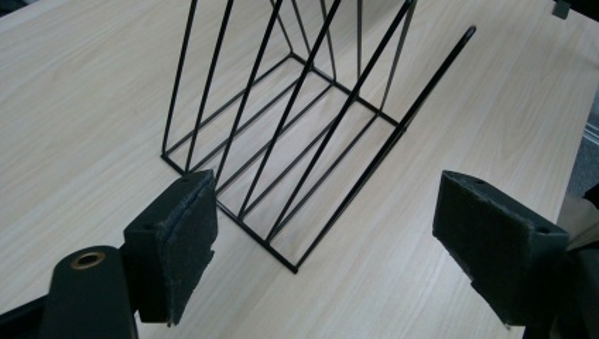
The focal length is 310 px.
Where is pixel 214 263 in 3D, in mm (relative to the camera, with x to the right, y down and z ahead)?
(-69, 76, 248)

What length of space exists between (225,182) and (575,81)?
474 millimetres

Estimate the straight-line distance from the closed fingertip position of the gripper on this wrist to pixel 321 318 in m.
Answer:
0.167

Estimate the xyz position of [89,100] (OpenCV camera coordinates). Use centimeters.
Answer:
(-21.3, -7.0, 30.8)

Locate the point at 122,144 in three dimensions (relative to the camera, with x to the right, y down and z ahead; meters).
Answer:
(-0.168, -0.024, 0.289)

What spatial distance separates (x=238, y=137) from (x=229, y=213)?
0.081m

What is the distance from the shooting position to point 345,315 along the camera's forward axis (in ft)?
0.795

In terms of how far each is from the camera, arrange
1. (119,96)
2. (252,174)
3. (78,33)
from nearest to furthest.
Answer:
(252,174) < (119,96) < (78,33)

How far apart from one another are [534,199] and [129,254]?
372mm

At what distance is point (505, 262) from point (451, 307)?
224 mm

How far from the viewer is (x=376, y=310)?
9.73 inches

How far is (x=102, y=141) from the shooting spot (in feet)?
0.945

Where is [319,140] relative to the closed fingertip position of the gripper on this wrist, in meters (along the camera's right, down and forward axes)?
(0.011, -0.037, 0.202)

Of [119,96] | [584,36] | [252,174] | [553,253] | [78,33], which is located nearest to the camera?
[553,253]

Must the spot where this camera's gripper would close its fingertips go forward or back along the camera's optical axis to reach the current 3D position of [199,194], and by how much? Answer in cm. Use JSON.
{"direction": "back", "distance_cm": 3.1}

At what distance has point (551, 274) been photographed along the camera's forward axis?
62 millimetres

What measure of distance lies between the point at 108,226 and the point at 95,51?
211 millimetres

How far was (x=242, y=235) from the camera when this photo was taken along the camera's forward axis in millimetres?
261

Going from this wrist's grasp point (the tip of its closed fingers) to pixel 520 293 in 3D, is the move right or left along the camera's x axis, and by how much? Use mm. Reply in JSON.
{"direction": "right", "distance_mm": 37}

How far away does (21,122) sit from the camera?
0.951 feet

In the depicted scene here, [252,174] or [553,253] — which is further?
[252,174]

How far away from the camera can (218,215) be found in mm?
267

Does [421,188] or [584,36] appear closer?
[421,188]

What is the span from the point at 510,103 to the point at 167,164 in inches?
15.71

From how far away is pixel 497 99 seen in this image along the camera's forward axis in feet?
1.227

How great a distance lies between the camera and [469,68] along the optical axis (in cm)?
39.3

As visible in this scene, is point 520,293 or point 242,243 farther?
point 242,243
